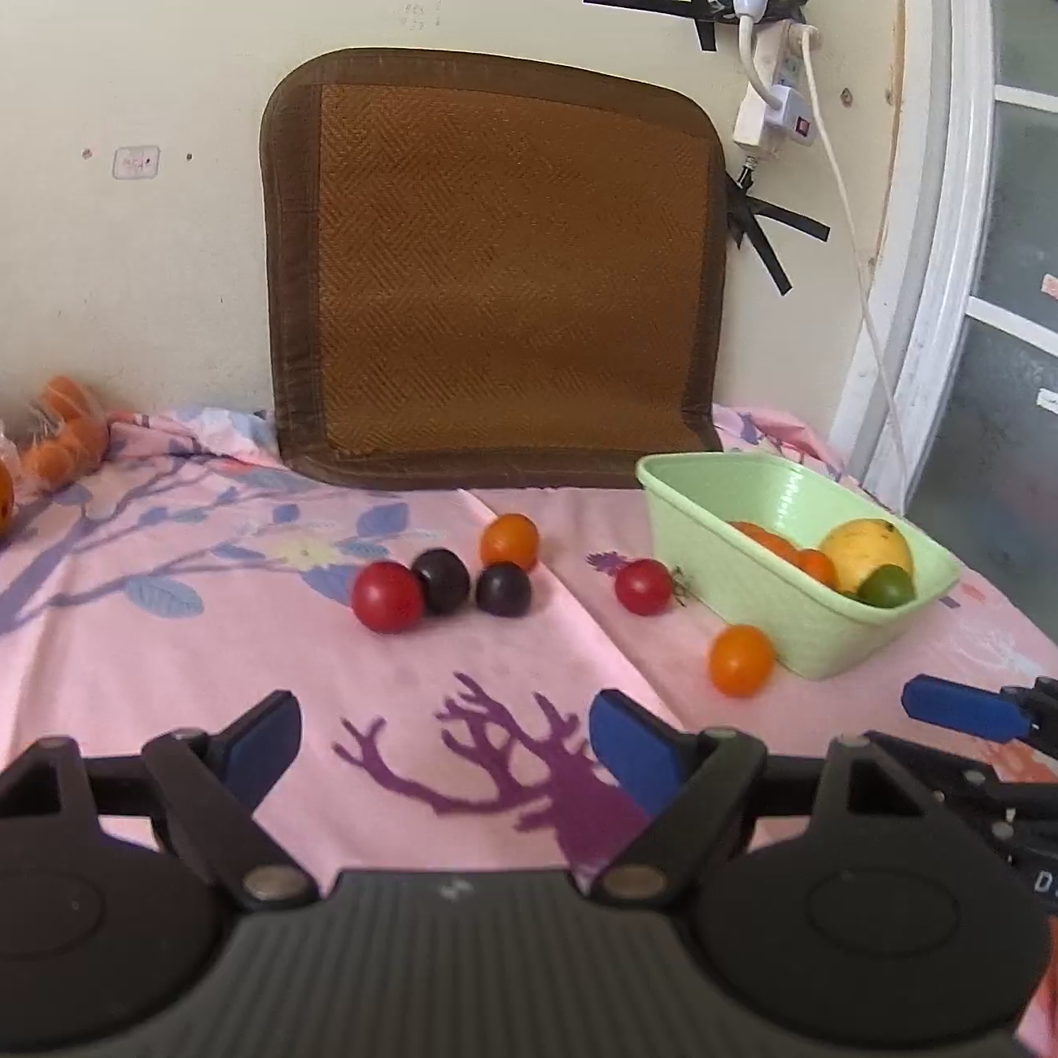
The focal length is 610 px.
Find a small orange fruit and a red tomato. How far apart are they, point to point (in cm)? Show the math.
Small orange fruit: at (510, 542), depth ≈ 29.3 cm
Red tomato: at (386, 596), depth ≈ 24.0 cm
Difference in the image plane ≈ 5.9 cm
Depth difference = 29.3 - 24.0 = 5.3 cm
Total distance = sqrt(difference in the image plane^2 + depth difference^2) = sqrt(5.9^2 + 5.3^2) = 7.9 cm
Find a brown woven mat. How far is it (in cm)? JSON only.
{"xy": [496, 269], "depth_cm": 41.8}
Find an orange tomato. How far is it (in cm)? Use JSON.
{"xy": [741, 658], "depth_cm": 23.1}
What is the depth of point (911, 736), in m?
0.222
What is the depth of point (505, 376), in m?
0.462
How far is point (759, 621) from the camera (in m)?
0.267
